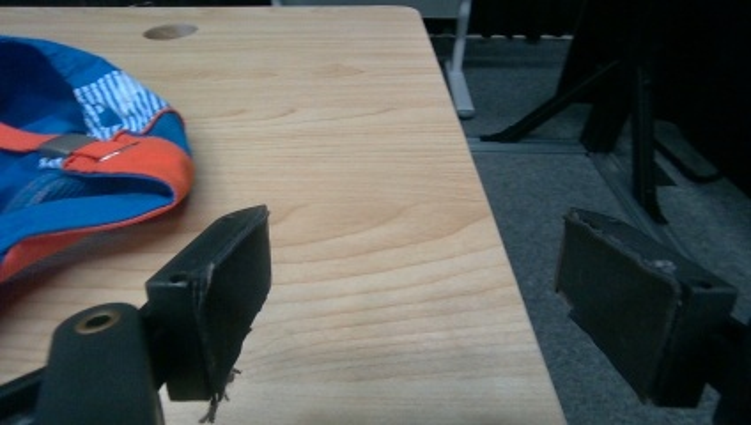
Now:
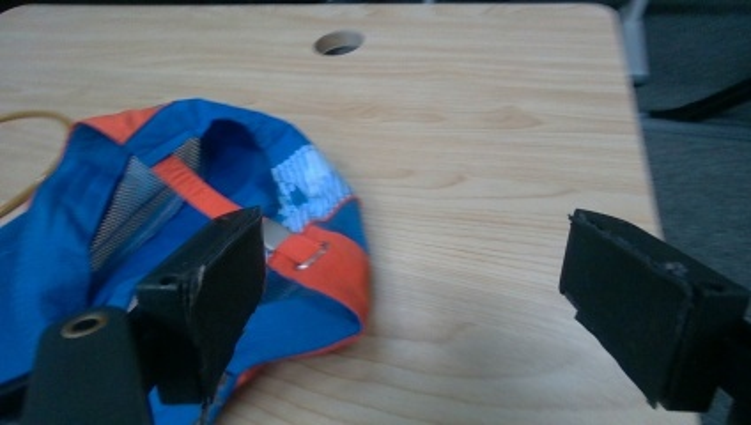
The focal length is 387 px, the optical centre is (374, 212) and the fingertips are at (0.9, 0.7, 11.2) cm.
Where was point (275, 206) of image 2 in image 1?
[80, 130]
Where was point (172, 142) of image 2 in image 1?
out of view
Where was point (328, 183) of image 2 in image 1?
[142, 98]
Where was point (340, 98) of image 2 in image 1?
[170, 67]
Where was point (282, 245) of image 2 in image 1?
[82, 148]
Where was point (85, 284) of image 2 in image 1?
out of view
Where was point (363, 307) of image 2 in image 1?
[183, 189]
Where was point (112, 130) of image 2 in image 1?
out of view
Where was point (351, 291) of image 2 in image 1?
[165, 172]
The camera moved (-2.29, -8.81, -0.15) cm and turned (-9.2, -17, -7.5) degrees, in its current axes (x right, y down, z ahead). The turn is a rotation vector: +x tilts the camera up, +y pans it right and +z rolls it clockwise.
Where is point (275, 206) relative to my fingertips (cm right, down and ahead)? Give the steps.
Same point in image 1: (80, 130)
Lens distortion: small
Corrected for the turn = (80, 130) rotated by (9.2, 17, 7.5) degrees = (237, 53)
Shift in y = 53 - 206 = -153 px
Pixels from centre = 53 - 212 = -159 px
Depth = (focal length * move down - pixels from centre * move ahead) / shift = (387 * (-8.81) - (-159) * (-0.15)) / (-153) = (-3409.47 - 23.85) / (-153) = -3433.32 / (-153) = 22.4 cm
Right of the camera = (x - centre x) * depth / focal length = (275 - 374) * 22.4 / 387 = -5.7 cm
Down from the camera = (y - centre y) * depth / focal length = (206 - 212) * 22.4 / 387 = -0.3 cm
Offset = (right, down, depth) - fingertips = (-5.7, -0.3, 22.4) - (0.9, 0.7, 11.2) = (-6.6, -1.0, 11.2) cm
Is that point where the fingertips would close? no
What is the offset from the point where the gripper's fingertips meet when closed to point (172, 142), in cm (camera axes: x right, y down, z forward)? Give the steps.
Same point in image 1: out of view, so can't triangulate
Depth by eye ~ 22.9 cm
Right of the camera ~ -12.1 cm
Down from the camera ~ -4.2 cm
Offset = (right, down, depth) - fingertips = (-12.1, -4.2, 22.9) - (0.9, 0.7, 11.2) = (-13.0, -4.9, 11.7) cm
Is that point where the fingertips would close? no
